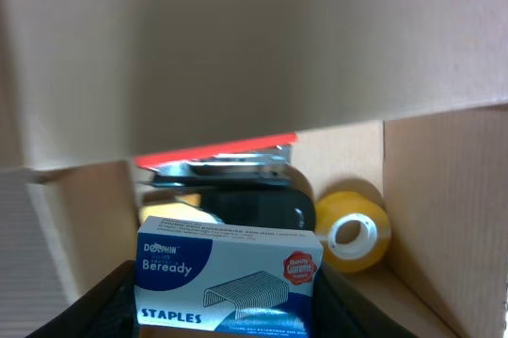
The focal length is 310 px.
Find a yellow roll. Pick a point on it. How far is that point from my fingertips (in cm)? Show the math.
Where the fingertips would meet: at (218, 276), depth ≈ 9.5 cm
Yellow roll: at (343, 207), depth ≈ 20.9 cm
Forward = object depth − fingertip depth = 20.9 − 9.5 = 11.4 cm
Right of the fingertips ≈ 8.5 cm
Down from the fingertips ≈ -0.7 cm
Straight-line distance = √(forward² + right² + down²) = √(11.4² + 8.5² + (-0.7)²) = 14.2 cm
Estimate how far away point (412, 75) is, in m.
0.109
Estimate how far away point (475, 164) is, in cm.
13.7
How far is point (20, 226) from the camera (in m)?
0.221
